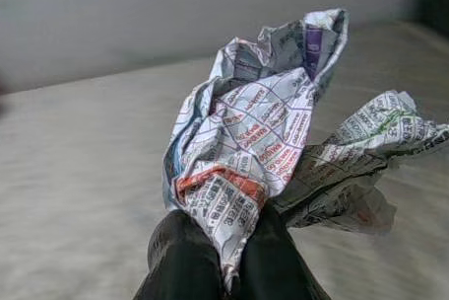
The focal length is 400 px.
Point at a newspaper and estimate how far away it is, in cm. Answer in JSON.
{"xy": [236, 156], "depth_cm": 9.8}
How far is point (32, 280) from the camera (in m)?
0.60
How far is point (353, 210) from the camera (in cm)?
11.5
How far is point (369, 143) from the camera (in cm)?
9.9
